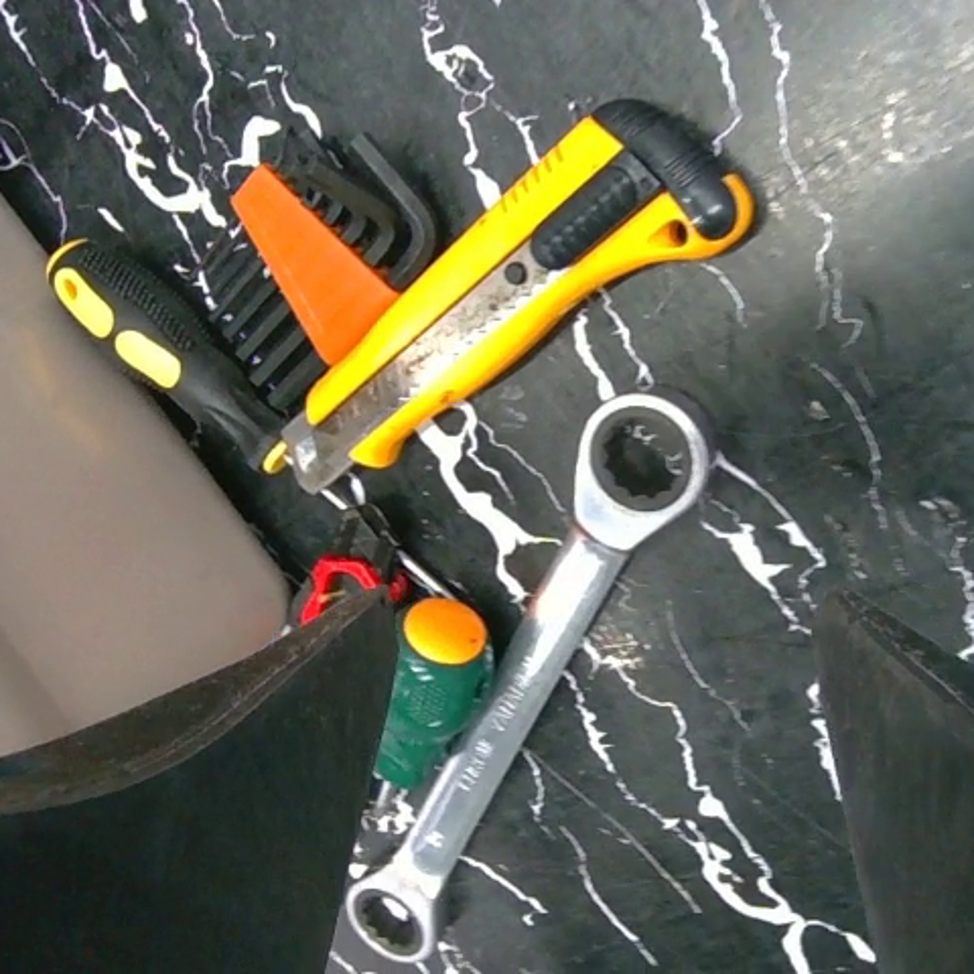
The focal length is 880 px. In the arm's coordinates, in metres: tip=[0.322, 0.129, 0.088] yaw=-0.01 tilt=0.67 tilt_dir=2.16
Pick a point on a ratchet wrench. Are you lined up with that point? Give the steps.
Ratchet wrench: at (646, 447)
Going straight down, the gripper lands at: (727, 479)
Offset right in the picture ≈ -0.021 m
Offset up in the picture ≈ 0.006 m
Picture right, in the arm's axes = (cos(yaw), sin(yaw)) = (cos(-0.01), sin(-0.01)) = (1.000, -0.010)
Picture up, in the arm's axes = (-sin(yaw), cos(yaw)) = (0.010, 1.000)
Move = offset right · picture right + offset up · picture up = -0.021 · (1.000, -0.010) + 0.006 · (0.010, 1.000) = (-0.021, 0.006) m
New position = tip + move = (0.322, 0.129) + (-0.021, 0.006) = (0.301, 0.135) m
Distance to move = √((-0.021)² + 0.006²) = 0.022 m
Lined up (within 0.02 m)? 0.022 ≥ 0.02, so no
